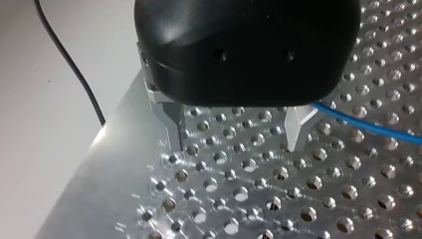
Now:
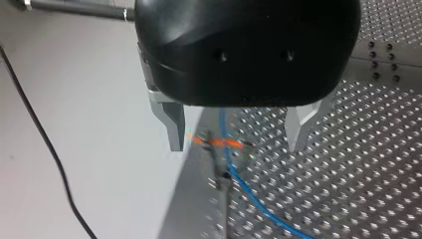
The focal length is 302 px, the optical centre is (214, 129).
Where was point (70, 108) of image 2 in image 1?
out of view
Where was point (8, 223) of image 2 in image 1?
out of view
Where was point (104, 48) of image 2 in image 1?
out of view
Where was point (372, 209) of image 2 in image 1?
out of view
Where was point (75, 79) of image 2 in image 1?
out of view
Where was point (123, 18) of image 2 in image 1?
out of view
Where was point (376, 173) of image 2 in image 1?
out of view
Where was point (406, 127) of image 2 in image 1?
out of view
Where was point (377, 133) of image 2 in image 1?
out of view
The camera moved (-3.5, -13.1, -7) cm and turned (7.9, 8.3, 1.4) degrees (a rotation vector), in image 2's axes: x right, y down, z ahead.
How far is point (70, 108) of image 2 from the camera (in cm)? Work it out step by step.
Match in image 1: out of view, so can't triangulate
Depth by eye: about 47.4 cm
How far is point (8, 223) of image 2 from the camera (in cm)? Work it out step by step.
Match in image 1: out of view, so can't triangulate
Depth by eye: about 34.5 cm
